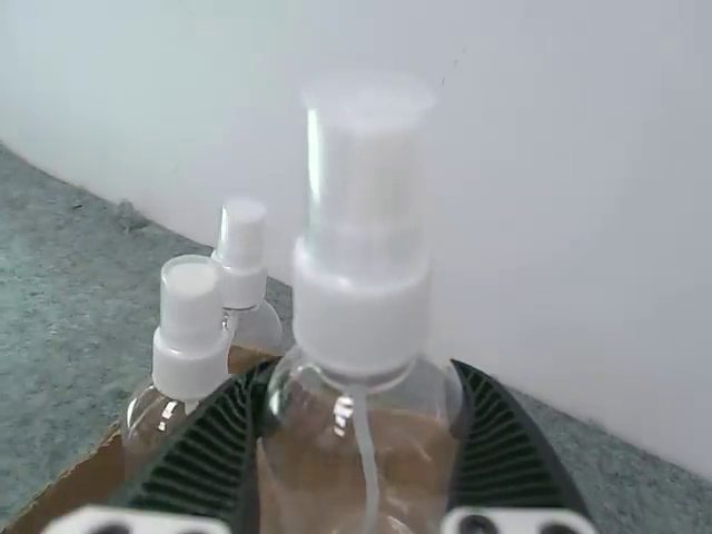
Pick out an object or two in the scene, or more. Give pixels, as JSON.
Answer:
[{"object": "capped spray bottle", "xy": [362, 279]}]

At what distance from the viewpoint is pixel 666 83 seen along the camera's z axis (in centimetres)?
27.0

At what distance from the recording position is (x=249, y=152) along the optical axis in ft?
1.327

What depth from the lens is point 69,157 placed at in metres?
0.502

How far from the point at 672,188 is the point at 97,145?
1.558ft

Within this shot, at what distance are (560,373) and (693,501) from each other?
113 millimetres

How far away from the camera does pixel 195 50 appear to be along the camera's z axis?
391 mm

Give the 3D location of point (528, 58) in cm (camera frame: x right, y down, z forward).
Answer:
(9.4, -12.2, 29.4)

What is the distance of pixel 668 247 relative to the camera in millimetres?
302

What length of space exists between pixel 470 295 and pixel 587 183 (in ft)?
0.368

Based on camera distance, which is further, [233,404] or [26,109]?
[26,109]

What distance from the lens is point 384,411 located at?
0.103m

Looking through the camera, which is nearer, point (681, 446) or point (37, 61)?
point (681, 446)

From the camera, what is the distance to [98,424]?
0.909ft

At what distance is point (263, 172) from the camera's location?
406 millimetres

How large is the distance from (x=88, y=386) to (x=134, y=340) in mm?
46

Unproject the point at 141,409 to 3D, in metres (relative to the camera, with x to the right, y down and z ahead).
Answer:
(-0.081, 0.051, 0.182)

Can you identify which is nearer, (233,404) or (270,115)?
(233,404)
